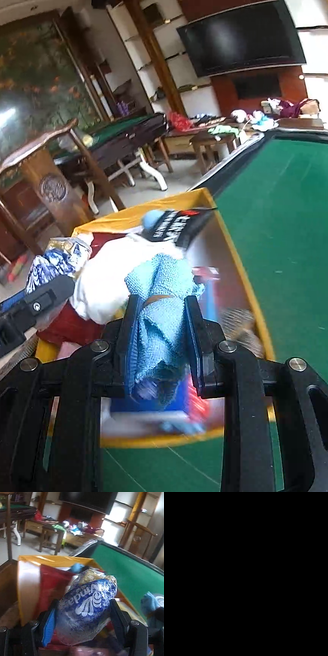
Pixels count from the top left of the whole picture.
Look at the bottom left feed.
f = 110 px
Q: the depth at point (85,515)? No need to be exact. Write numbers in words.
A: Two hundred twenty-two centimetres
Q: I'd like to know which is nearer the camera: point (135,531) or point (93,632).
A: Point (93,632)
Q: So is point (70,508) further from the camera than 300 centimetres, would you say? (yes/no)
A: No
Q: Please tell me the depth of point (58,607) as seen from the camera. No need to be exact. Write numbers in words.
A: Ten centimetres
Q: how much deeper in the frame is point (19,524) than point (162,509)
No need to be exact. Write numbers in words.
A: Fifty centimetres
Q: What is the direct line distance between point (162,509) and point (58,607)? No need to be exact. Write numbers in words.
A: Two hundred fifty-four centimetres
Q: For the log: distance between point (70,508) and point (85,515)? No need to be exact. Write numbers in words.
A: Thirty-nine centimetres
